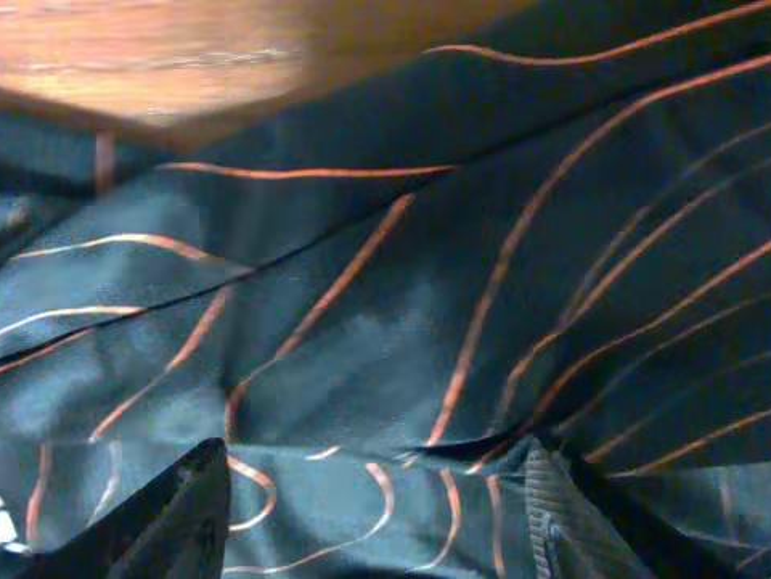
To be in line with the black fabric at x=545, y=243, the fingertips should slide 2.8cm to the right.
Measured in the wrist cam image, the black fabric at x=545, y=243's vertical distance from the end effector's aim line is 4.2cm up.
Along the gripper's pointing direction, the black fabric at x=545, y=243 lies ahead of the fingertips by 1.0cm.
